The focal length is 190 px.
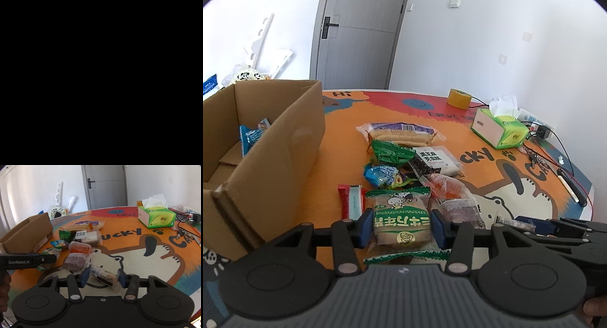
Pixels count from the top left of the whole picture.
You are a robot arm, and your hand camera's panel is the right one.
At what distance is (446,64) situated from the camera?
45.07 inches

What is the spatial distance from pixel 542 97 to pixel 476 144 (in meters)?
0.592

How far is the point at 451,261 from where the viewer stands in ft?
0.212

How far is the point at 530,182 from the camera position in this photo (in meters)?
0.314

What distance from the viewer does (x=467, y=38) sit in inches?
36.39

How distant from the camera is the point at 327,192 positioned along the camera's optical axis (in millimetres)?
201

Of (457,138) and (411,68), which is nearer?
(457,138)

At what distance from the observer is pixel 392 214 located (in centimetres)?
14.2

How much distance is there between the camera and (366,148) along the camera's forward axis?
0.288m

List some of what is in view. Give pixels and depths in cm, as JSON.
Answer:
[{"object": "blue packet", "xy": [252, 136], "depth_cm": 19.0}, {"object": "green-trimmed bun packet", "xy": [401, 222], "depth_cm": 13.7}, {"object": "cardboard box", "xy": [286, 141], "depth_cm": 12.4}, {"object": "bench", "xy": [344, 141], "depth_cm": 29.1}]

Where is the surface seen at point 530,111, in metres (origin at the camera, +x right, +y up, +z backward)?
(0.594, 0.271, -0.706)

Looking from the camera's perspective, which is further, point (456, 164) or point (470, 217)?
point (456, 164)

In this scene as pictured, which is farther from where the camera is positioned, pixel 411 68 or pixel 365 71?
pixel 365 71

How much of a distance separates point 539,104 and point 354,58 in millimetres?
1706

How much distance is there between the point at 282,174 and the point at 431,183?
0.153 metres

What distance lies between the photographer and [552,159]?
0.462 meters

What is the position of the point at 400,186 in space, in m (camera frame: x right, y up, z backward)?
(-0.004, -0.020, -0.207)

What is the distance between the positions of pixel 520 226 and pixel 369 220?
6.56 inches
